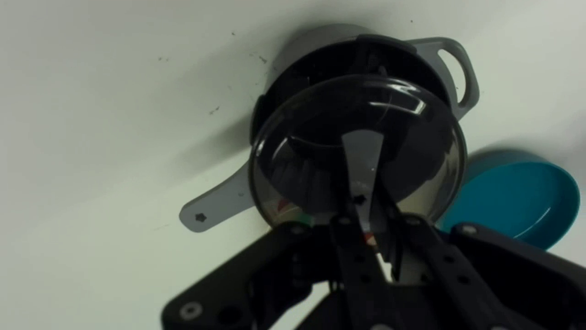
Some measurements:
1. How far is the spot at pixel (455, 22) away from the spot at pixel (188, 118)?
(A) 38.7 centimetres
(B) 21.3 centimetres
B
2. How far is the spot at pixel (132, 107) away from the spot at pixel (355, 168)?
(A) 38.2 centimetres
(B) 73.6 centimetres
(C) 19.8 centimetres
C
3. How far is the spot at pixel (457, 71) away from the spot at pixel (262, 106)?
(A) 16.4 centimetres
(B) 8.4 centimetres
A
4. What depth does the camera see the spot at pixel (62, 269) at?
(A) 61.1 centimetres
(B) 34.9 centimetres
(C) 107.1 centimetres
(D) 19.9 centimetres
B
5. Answer this for the image: the spot at pixel (457, 71) closer to the camera than the spot at pixel (355, 168)?
(A) No
(B) Yes
A
6. How far away does the spot at pixel (455, 22) sit from the point where this was shot?
(A) 24.0 centimetres
(B) 44.3 centimetres
(C) 13.0 centimetres
A
